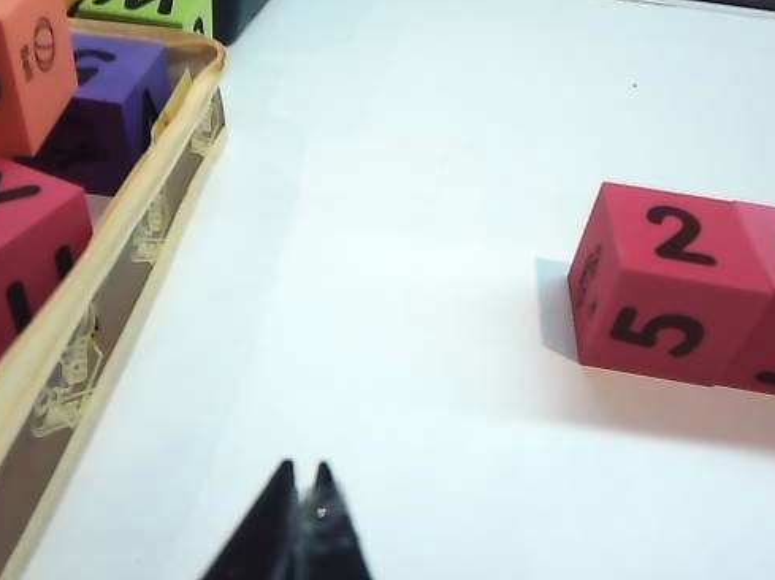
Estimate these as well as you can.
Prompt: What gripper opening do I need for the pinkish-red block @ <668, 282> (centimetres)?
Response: 7.4 cm

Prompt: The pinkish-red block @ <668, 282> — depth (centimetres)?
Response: 24.2 cm

